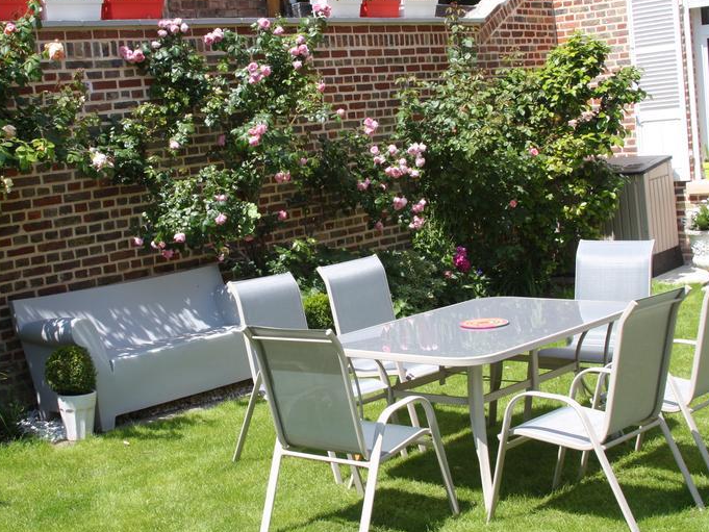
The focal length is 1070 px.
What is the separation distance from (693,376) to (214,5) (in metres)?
7.22

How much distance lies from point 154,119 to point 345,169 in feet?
5.25

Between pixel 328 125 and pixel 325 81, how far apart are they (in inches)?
13.8

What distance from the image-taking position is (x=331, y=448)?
4.33 metres

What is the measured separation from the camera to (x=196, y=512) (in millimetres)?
4854

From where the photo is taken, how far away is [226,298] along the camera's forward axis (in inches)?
290

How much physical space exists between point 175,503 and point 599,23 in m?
7.92

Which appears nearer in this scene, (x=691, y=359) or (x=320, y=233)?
(x=691, y=359)

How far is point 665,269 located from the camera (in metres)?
10.4

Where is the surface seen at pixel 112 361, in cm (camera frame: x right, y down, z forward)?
(-145, 57, 634)

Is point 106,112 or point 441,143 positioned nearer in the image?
point 106,112

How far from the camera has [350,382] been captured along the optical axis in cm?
411

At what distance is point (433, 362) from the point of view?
4.46 metres

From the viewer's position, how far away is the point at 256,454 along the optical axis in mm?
5677

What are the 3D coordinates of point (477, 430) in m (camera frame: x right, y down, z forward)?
(0.52, 0.70, 4.63)

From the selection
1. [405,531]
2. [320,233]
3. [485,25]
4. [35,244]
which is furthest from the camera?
[485,25]

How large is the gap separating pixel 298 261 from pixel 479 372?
322cm

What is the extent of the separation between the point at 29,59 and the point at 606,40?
676 centimetres

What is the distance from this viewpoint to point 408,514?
15.3 feet

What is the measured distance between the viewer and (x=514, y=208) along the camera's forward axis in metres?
9.06

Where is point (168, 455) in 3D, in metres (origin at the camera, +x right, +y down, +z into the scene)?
(-1.01, 1.03, 5.77)

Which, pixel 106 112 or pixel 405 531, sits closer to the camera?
pixel 405 531

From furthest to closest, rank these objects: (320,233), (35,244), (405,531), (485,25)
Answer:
(485,25), (320,233), (35,244), (405,531)
